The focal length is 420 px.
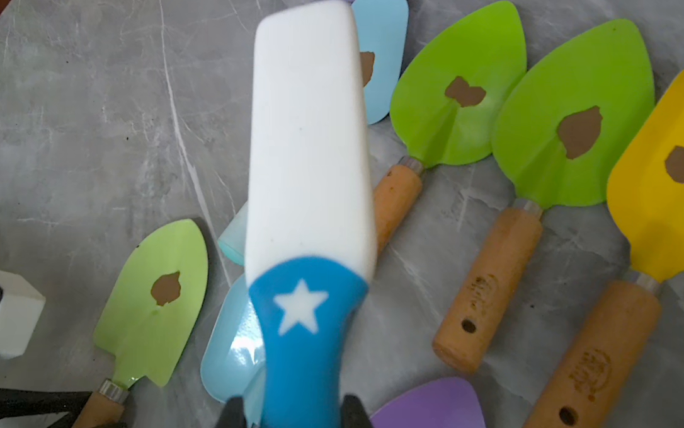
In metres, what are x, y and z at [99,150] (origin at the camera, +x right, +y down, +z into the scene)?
(-0.208, -0.050, 0.335)

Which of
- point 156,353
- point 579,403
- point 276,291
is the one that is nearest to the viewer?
point 276,291

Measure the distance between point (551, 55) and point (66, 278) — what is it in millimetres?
358

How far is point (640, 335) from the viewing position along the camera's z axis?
204 mm

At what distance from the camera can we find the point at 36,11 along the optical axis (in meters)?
0.420

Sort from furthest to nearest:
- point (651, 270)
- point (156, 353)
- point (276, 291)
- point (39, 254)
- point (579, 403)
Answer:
1. point (39, 254)
2. point (156, 353)
3. point (651, 270)
4. point (579, 403)
5. point (276, 291)

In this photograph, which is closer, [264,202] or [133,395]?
[264,202]

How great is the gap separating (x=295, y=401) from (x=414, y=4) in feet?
0.950

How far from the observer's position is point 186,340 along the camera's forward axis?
0.865ft

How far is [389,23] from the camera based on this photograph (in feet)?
0.941

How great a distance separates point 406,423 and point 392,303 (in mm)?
57

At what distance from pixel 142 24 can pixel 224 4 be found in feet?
0.287

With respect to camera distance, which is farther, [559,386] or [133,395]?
[133,395]

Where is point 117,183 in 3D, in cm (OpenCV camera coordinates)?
(-18.2, -2.3, 32.0)

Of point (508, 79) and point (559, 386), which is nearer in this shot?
point (559, 386)

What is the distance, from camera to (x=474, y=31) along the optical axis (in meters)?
0.274

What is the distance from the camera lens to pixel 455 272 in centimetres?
24.8

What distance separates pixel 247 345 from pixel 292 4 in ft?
0.813

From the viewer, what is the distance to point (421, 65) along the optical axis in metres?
0.277

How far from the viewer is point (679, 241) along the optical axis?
0.227m

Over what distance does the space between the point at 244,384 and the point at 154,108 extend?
21.9 cm

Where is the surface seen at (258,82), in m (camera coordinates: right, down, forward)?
(-0.027, -0.039, 0.131)

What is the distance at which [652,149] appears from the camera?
236 mm
